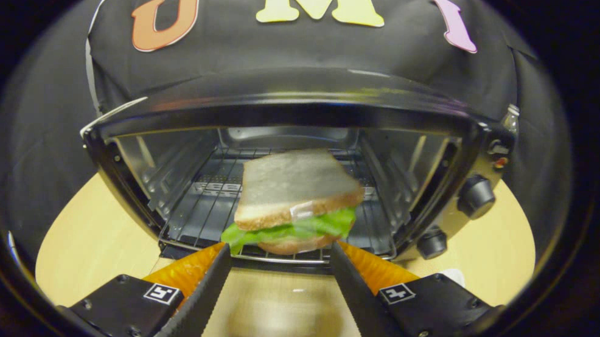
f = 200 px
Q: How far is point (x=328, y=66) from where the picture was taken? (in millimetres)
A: 451
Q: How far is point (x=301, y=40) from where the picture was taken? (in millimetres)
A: 410
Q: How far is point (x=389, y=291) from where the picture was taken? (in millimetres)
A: 72
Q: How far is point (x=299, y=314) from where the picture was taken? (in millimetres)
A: 138
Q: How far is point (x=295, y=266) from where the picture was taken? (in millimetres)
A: 174
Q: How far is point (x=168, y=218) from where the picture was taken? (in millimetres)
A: 178
